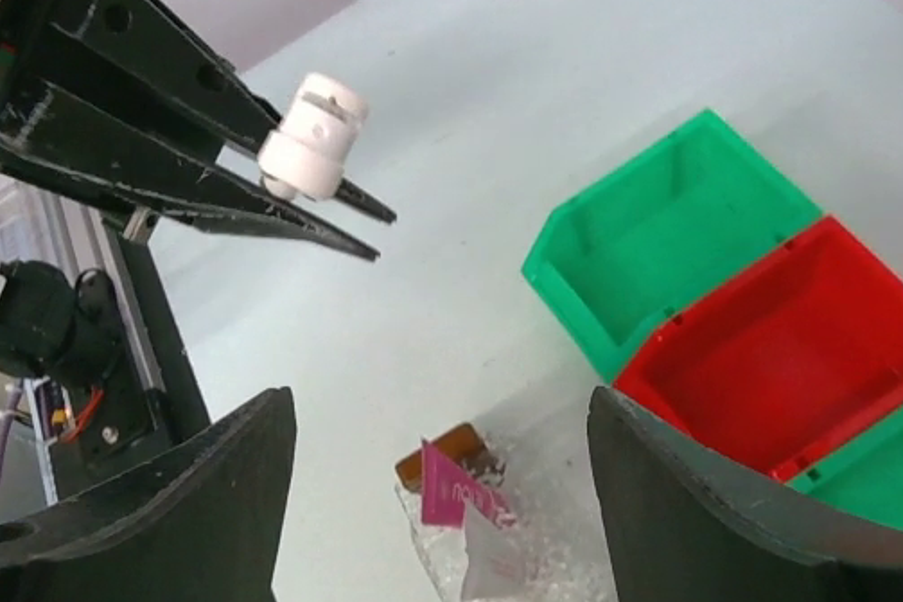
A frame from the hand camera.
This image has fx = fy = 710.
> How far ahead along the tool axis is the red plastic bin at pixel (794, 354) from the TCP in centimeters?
Along the tool axis, the red plastic bin sits beyond the tool tip by 22.4 centimeters.
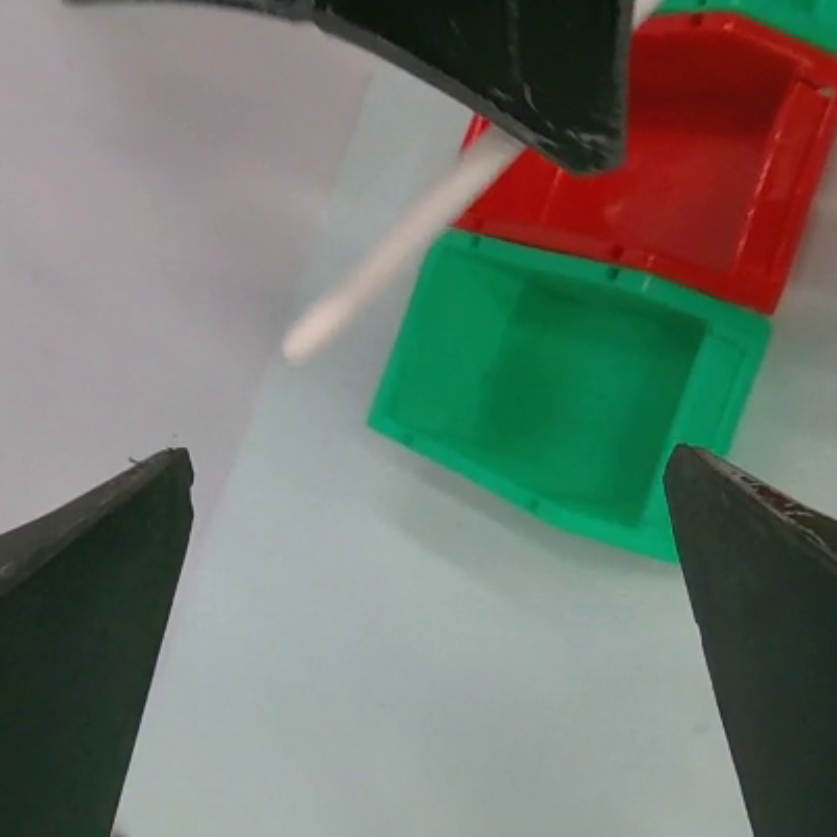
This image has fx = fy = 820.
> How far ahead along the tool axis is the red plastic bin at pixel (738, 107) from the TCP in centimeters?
Along the tool axis, the red plastic bin at pixel (738, 107) sits beyond the tool tip by 28.3 centimeters.
